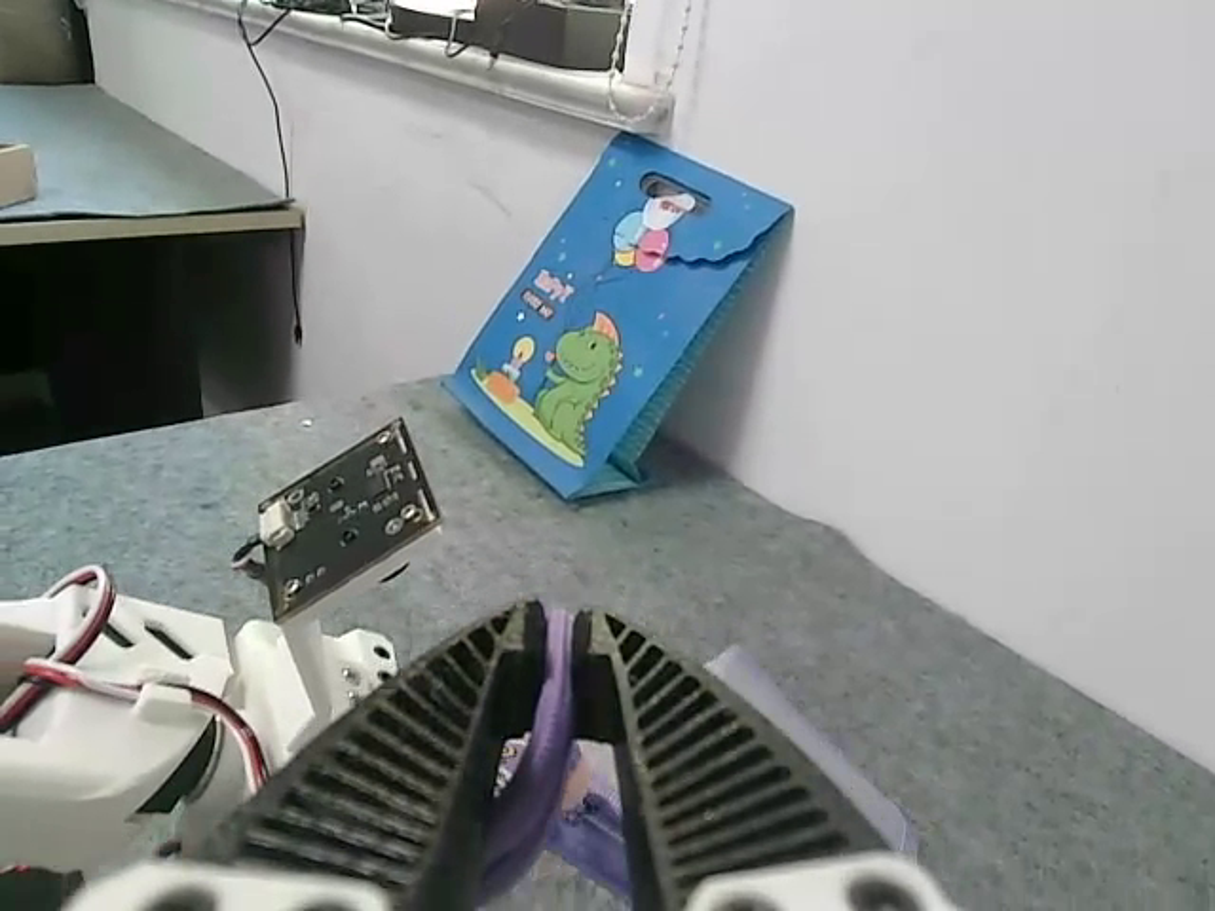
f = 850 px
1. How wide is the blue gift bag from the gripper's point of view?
11.4 inches
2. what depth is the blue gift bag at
27.0 inches
